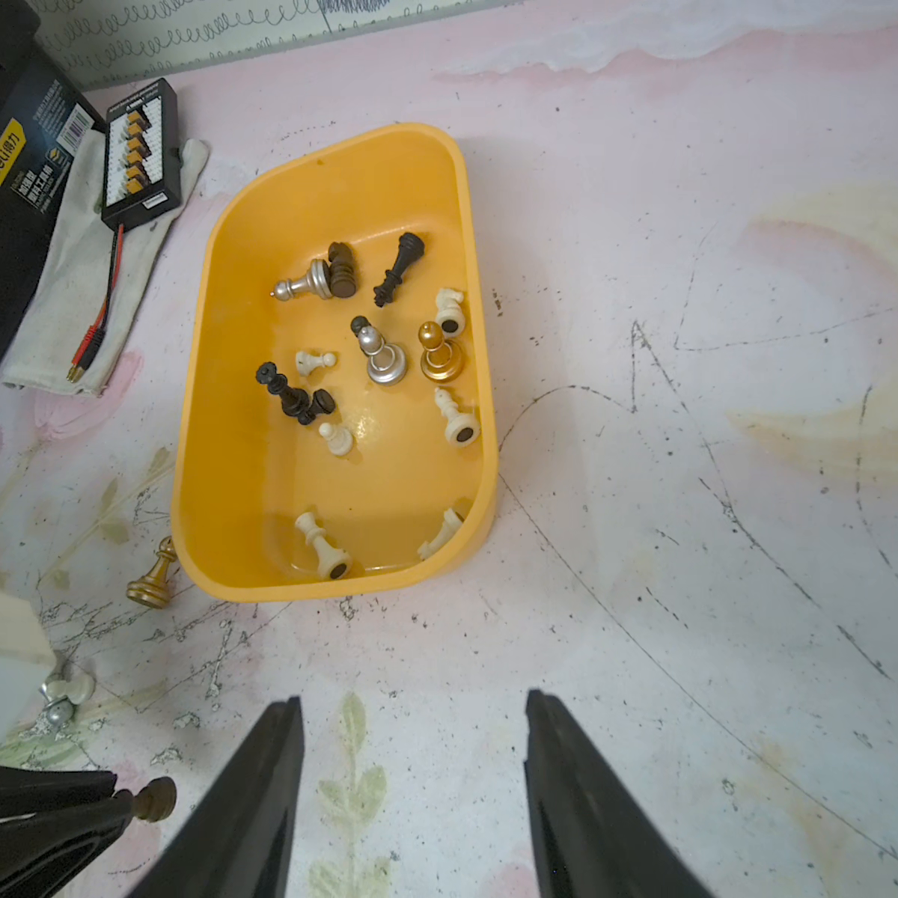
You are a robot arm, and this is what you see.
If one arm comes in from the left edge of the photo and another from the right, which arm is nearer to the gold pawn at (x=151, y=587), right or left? left
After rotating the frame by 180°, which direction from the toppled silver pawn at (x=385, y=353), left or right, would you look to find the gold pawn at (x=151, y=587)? right
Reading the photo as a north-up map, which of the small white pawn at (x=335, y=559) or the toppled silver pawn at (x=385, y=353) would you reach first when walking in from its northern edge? the toppled silver pawn
